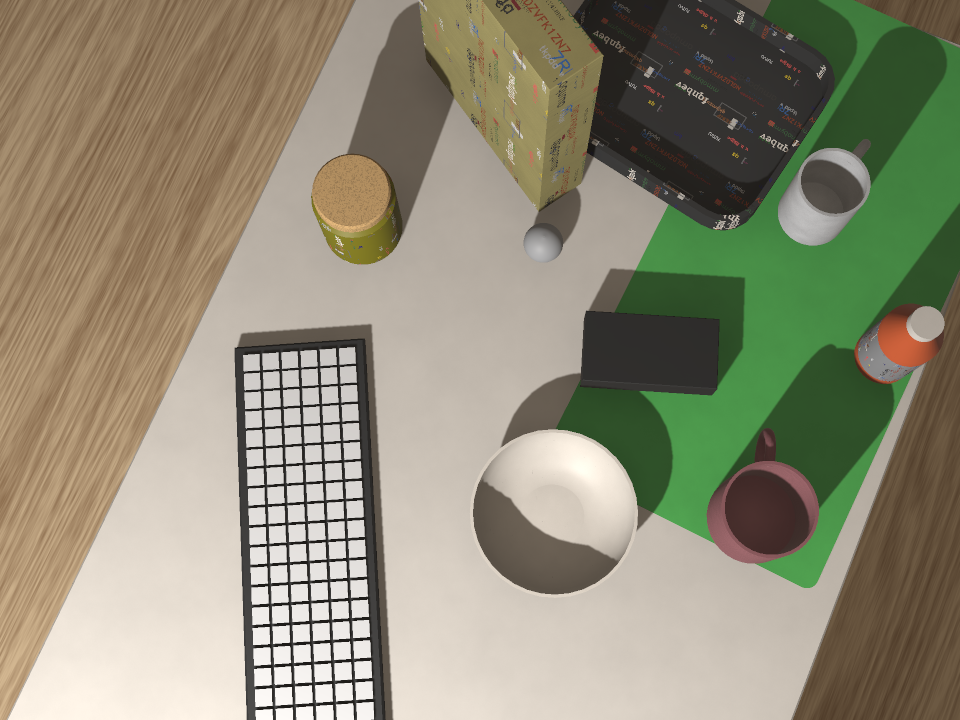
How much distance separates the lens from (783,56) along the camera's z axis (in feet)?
4.681

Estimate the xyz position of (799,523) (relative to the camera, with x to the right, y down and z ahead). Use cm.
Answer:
(30.5, 15.6, 130.8)

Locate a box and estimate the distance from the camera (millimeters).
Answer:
(520,84), 1158 millimeters

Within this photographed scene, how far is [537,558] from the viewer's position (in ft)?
4.345

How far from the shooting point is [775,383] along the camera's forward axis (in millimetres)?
1361

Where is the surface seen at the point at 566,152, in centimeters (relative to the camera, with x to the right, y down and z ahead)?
(8.0, -19.3, 127.3)

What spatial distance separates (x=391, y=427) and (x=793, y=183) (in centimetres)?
45.8

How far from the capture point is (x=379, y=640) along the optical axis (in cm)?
130.4

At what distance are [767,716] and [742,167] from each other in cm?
54.5

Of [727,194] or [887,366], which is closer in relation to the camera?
[887,366]

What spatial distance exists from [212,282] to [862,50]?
45.11 inches

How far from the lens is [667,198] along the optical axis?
54.60 inches

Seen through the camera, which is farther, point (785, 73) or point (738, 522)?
point (785, 73)

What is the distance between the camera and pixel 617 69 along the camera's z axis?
1.427 metres

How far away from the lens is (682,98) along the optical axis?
1419 millimetres

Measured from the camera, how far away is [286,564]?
1.319m

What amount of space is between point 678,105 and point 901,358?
356mm

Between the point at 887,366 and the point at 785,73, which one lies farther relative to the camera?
the point at 785,73
